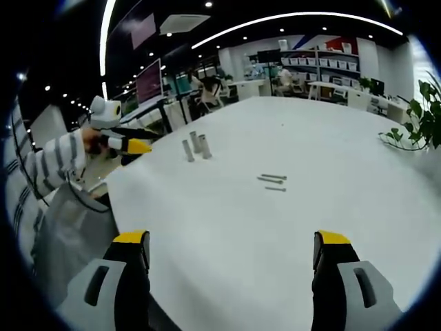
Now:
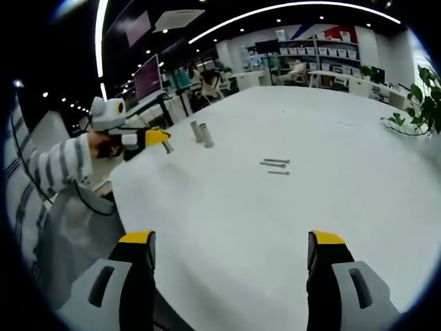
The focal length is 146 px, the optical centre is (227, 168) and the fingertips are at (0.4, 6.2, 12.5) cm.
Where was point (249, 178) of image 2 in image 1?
[246, 193]
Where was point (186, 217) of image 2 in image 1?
[182, 227]
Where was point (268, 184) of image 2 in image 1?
[264, 199]
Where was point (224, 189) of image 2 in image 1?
[221, 203]
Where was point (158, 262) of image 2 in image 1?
[152, 262]
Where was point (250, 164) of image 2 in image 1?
[247, 178]
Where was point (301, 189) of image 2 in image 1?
[297, 206]
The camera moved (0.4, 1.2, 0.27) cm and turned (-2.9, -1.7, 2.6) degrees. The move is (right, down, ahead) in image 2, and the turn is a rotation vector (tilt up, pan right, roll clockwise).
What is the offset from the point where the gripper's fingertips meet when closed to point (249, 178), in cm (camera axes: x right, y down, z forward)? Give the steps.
Same point in image 1: (246, 193)
Lens distortion: small
Without the rotation = (246, 193) rotated by (2.9, 1.7, -2.6) degrees = (251, 185)
Parallax in y = 185 - 178 = 7 px, too small to triangulate
Depth ≈ 26.2 cm
Right of the camera = (x - centre x) · depth / focal length = (249 - 227) · 26.2 / 146 = 3.9 cm
Down from the camera = (y - centre y) · depth / focal length = (178 - 168) · 26.2 / 146 = 1.8 cm
From the fingertips = (right, down, depth) - fingertips = (3.9, 1.8, 26.2) - (0.4, 6.2, 12.5) = (3.5, -4.4, 13.7) cm
Between the fingers? no
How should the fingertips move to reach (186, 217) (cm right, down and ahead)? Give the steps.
Same point in image 1: (182, 227)
Lens distortion: small
Without the rotation = (182, 227) rotated by (2.9, 1.7, -2.6) degrees = (190, 220)
Parallax in x = 190 - 186 = 4 px, too small to triangulate
Depth ≈ 22.6 cm
Right of the camera ≈ -6.8 cm
Down from the camera ≈ 8.1 cm
From the fingertips = (right, down, depth) - fingertips = (-6.8, 8.1, 22.6) - (0.4, 6.2, 12.5) = (-7.2, 1.9, 10.1) cm
Between the fingers? no
